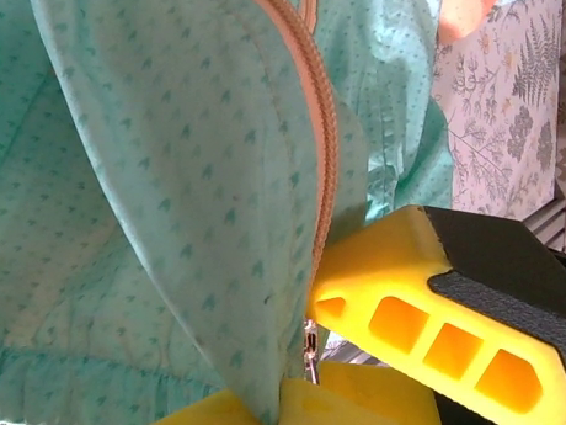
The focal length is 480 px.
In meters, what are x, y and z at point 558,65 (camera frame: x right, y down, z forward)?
(0.333, -0.177, 0.594)

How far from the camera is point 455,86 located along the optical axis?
0.407 m

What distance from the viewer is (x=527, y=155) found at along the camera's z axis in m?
0.550

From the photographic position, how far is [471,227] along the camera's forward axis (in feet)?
0.375

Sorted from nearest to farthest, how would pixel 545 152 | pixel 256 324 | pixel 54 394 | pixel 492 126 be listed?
pixel 256 324 → pixel 54 394 → pixel 492 126 → pixel 545 152

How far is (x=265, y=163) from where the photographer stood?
0.087 meters

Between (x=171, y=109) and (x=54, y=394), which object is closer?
(x=171, y=109)

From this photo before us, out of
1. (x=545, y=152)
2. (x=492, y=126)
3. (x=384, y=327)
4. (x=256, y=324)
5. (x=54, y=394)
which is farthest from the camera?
(x=545, y=152)

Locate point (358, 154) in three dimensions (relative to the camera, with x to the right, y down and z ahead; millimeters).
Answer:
(17, -13, 113)

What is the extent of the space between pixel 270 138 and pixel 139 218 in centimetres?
3.0

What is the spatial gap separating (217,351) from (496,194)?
0.475 metres

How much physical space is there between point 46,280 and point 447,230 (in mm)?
145

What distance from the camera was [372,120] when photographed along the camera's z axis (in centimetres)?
29.4

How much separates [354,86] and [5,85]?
19.0cm

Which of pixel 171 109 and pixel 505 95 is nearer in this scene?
pixel 171 109

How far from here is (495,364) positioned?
0.314ft

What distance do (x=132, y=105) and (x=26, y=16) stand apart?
87 mm

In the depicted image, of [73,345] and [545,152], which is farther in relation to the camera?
[545,152]

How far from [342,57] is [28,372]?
22.3 cm

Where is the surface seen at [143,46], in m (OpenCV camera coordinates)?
(-0.031, -0.037, 0.108)

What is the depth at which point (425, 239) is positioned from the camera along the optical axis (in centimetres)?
10.1

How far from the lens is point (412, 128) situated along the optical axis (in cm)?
30.6

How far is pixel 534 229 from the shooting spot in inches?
23.24
